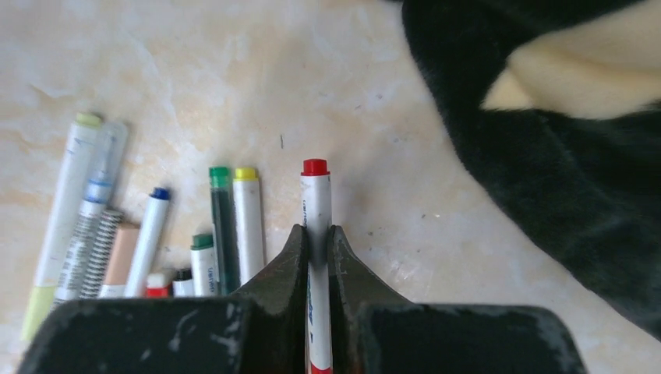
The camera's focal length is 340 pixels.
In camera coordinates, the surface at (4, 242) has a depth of 0.185 meters.
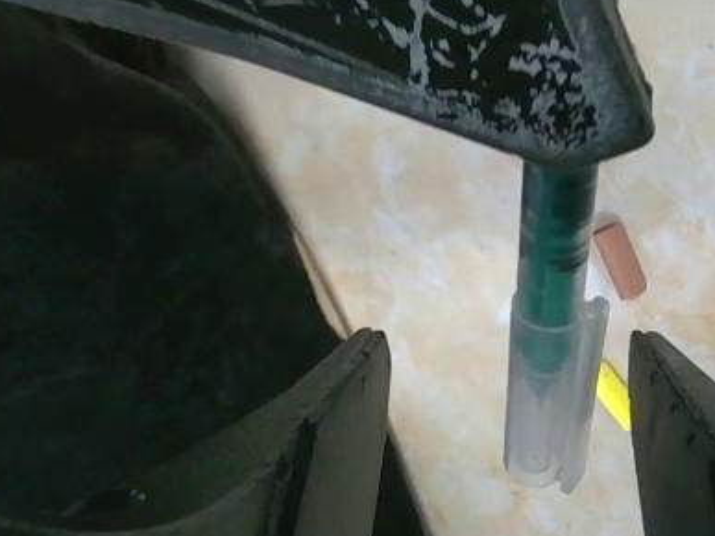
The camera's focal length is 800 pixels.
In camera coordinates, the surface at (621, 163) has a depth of 0.297 meters.
